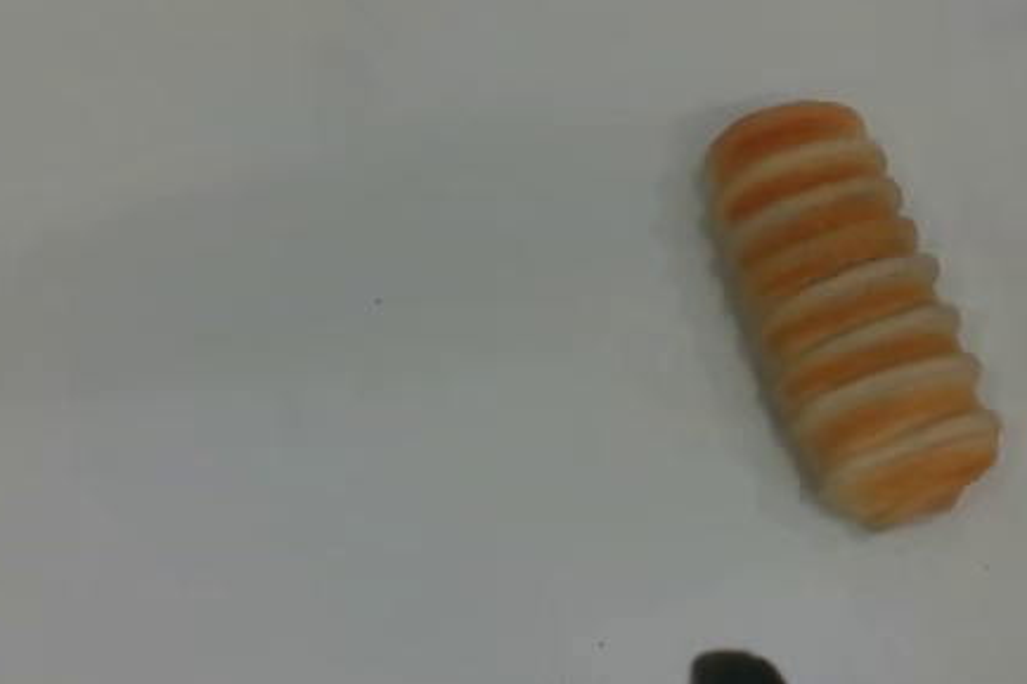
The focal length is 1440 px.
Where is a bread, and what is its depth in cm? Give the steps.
Pixel: (850, 311)
Endpoints: (764, 110), (923, 516)
Size in pixels = √((923 − 764)² + (516 − 110)²) = 436 px
Real size ≈ 14.6 cm
Depth = focal length × real size / size in pixels = 1440 × 14.6 / 436 = 48.2 cm
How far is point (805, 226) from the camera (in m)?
0.473
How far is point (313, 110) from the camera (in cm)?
53.0
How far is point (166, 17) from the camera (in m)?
0.542
